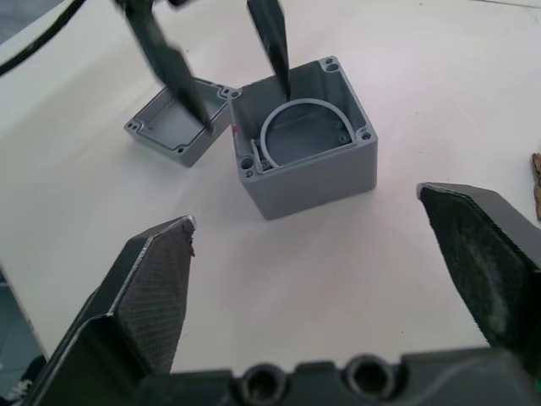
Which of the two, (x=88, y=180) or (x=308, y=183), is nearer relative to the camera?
(x=308, y=183)

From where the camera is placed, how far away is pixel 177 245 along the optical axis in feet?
0.297

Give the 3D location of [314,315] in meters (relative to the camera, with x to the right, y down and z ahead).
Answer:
(0.021, 0.056, 0.161)

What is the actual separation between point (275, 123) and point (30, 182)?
20.6 centimetres

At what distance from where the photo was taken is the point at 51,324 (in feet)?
0.626

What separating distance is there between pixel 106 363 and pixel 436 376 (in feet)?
0.181

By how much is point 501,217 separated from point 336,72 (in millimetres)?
148

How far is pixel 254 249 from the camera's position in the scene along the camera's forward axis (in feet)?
0.618

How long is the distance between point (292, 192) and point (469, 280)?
112mm

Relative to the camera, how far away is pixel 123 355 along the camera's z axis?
6.3cm

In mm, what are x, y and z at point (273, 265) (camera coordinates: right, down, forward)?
(1, 35, 181)

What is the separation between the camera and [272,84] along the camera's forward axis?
203 mm

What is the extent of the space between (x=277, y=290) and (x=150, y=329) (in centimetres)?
10.9

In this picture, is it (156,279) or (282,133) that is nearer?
(156,279)

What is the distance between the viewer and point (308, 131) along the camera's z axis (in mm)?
213

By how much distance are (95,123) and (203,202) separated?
0.486ft

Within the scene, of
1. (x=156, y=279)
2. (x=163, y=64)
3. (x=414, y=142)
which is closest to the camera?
(x=156, y=279)

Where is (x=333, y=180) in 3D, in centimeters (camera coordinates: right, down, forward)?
(3.4, -1.1, 18.0)

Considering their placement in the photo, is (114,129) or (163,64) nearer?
(163,64)

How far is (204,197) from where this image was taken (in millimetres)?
218

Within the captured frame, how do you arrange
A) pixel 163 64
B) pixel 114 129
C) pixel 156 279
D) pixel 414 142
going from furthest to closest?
pixel 114 129, pixel 414 142, pixel 163 64, pixel 156 279

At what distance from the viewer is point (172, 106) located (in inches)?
11.17

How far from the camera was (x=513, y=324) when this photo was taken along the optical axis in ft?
0.207
